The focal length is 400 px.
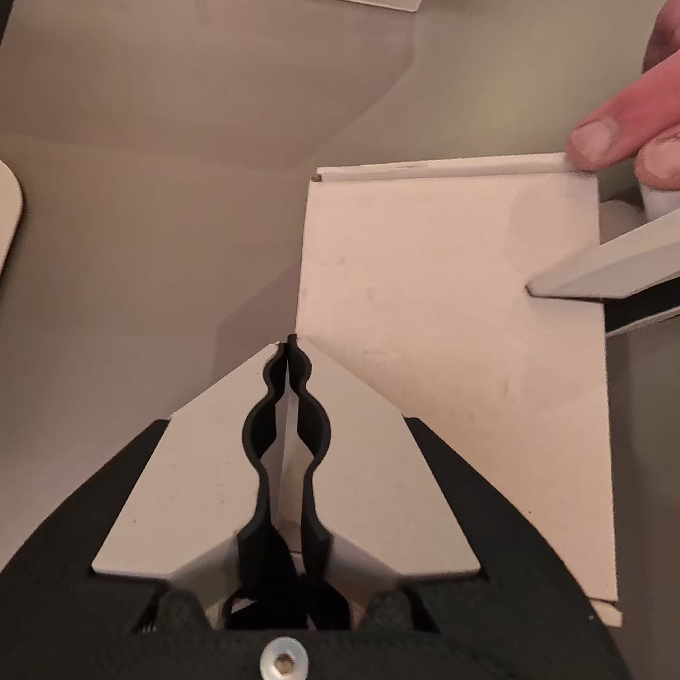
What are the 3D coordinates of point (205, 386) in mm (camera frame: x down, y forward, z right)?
(13, 102, -37)

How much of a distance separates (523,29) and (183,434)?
334mm

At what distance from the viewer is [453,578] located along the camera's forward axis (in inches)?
2.43

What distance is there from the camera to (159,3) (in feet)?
0.793

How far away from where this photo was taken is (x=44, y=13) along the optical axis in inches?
8.79

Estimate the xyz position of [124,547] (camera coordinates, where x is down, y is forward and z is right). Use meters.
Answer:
(0.035, 0.059, -0.036)

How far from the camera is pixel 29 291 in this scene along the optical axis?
0.180m

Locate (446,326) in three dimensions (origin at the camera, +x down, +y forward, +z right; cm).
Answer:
(-0.3, 15.1, 3.6)

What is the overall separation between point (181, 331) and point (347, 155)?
0.447 ft

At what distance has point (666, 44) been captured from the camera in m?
0.184

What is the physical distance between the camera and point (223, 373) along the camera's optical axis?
0.108 meters

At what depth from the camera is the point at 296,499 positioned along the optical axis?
133 millimetres

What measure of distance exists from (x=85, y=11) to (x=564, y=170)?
0.857ft

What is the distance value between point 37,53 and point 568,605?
1.038 ft

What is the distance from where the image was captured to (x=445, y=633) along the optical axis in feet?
0.179

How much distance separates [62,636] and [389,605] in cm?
4.6

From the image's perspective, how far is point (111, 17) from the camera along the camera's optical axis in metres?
0.232
